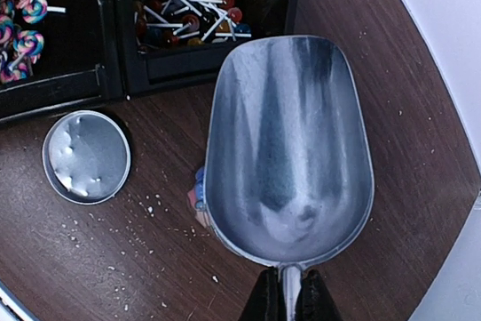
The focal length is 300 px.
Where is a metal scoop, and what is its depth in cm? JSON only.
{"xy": [290, 180], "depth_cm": 11.9}
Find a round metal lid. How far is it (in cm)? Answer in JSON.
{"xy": [87, 156], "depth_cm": 24.1}
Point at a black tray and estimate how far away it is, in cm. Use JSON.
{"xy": [166, 68], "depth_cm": 17.9}
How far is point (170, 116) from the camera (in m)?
0.287
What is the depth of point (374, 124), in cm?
42.5
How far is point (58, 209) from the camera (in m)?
0.221
